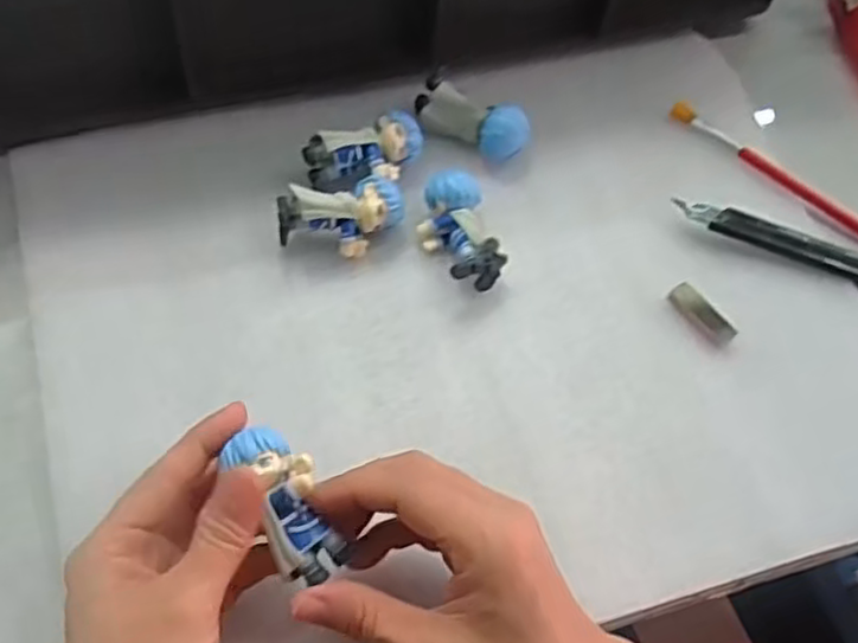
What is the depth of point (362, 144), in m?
0.417
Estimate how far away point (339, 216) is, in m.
0.397
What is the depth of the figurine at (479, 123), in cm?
44.8
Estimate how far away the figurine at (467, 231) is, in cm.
41.6
